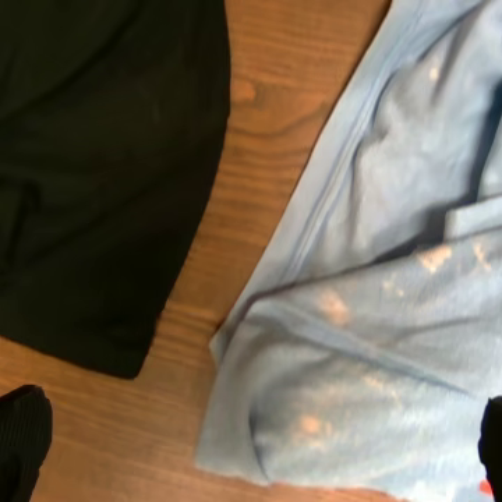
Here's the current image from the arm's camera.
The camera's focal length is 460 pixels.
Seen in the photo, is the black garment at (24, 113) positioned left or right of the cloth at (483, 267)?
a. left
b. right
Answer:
a. left
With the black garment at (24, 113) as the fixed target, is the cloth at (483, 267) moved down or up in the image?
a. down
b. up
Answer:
b. up
